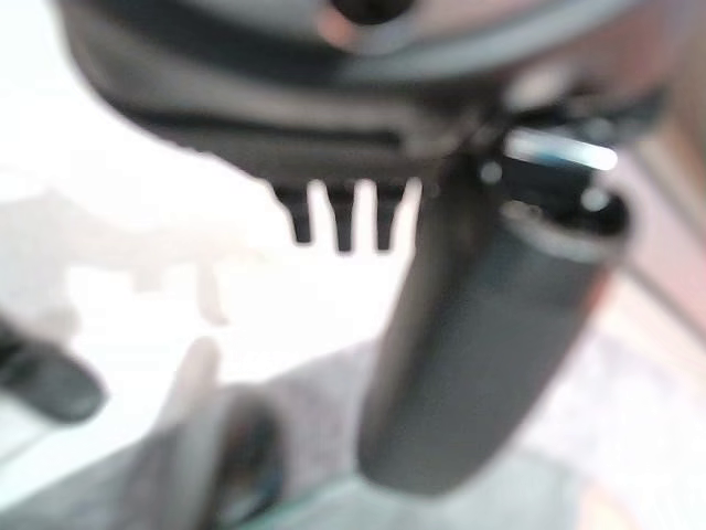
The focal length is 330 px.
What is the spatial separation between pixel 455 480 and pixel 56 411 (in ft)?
1.541

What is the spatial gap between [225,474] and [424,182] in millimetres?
159

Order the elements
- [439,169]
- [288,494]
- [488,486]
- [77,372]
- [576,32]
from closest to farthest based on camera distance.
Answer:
1. [576,32]
2. [439,169]
3. [288,494]
4. [77,372]
5. [488,486]

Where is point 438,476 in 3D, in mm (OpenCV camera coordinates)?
(18, 51, 87)

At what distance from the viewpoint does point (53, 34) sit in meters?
0.398

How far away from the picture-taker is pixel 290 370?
485 millimetres

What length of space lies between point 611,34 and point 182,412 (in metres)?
0.517

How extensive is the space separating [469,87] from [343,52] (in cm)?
1.6

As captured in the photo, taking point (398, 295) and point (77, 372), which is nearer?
point (398, 295)

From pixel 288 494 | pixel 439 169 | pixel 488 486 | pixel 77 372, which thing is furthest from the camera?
pixel 488 486

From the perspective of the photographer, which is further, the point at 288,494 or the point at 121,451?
the point at 121,451

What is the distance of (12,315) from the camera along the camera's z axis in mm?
361

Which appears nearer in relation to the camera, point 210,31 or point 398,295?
point 210,31

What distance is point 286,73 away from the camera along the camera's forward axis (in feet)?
0.136

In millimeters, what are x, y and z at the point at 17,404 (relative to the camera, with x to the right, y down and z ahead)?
(-384, 137, 356)

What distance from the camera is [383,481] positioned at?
0.311 feet

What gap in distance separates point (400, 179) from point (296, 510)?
0.476 feet

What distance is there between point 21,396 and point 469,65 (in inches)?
20.13

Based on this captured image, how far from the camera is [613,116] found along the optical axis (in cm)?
4.8

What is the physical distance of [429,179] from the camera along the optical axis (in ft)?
0.214

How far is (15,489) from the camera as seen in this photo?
33.6 cm

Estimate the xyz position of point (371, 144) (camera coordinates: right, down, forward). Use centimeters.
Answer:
(0.0, -2.2, 5.4)

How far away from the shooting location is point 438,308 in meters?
0.060
